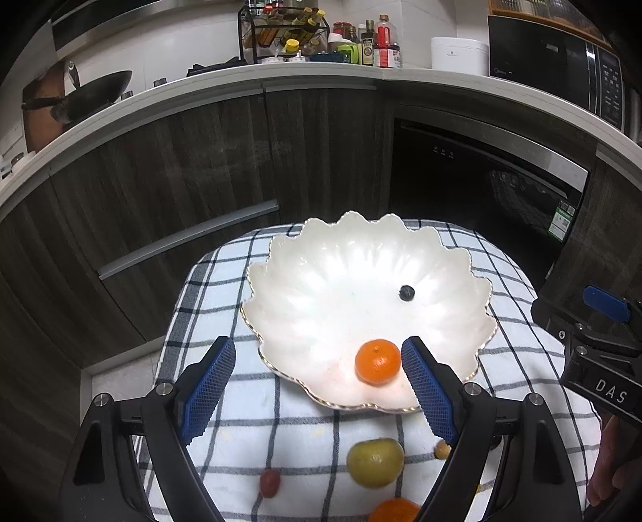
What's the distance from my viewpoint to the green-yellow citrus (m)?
0.14

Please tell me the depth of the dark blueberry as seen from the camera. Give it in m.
0.31

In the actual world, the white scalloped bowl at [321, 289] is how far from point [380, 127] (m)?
0.65

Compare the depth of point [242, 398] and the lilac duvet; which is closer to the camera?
not in view

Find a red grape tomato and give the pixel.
[270, 483]

